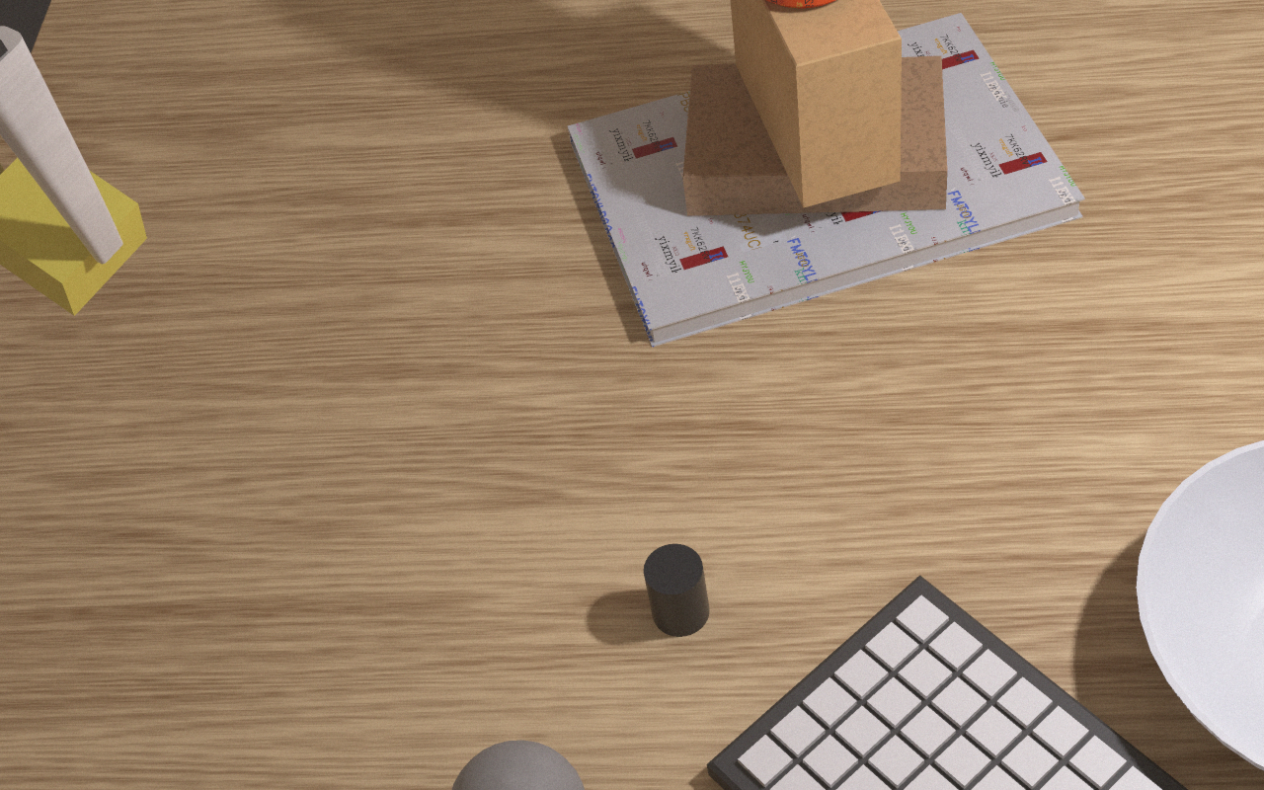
[request] Give me the range from the camera to the box located at column 825, row 91. No need to be exact.
[reply] Around 81 cm
[request] Along the viewing direction, how far away is the cylinder located at column 676, row 590? No need to be exact.
[reply] Around 74 cm
[request] From where this photo was taken, how far away is the block located at column 54, row 243? No need to be exact.
[reply] Around 68 cm
[request] Quick one: depth of the point at column 700, row 753? No need to be exact.
[reply] Around 73 cm
[request] Work out which of the point at column 1168, row 64 and the point at column 845, row 452 is closer to the camera.
[reply] The point at column 845, row 452
[request] If I drew a straight line from the point at column 301, row 503 to the box located at column 825, row 91, how long would it be? No need to be exact.
[reply] Around 32 cm
